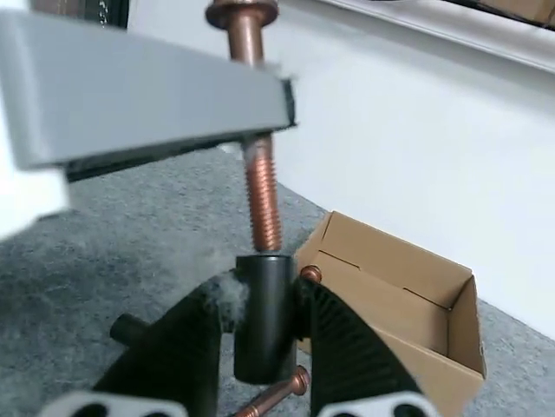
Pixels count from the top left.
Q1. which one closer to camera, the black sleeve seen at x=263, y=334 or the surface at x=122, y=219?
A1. the black sleeve seen at x=263, y=334

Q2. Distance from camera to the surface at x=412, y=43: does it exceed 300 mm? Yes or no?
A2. yes

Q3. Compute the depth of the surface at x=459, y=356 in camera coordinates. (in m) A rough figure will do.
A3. 0.31 m

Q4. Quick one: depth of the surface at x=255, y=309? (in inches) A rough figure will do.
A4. 4 in

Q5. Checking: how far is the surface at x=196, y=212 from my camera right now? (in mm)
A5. 425 mm

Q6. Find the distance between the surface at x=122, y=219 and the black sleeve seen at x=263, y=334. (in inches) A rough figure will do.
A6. 12 in

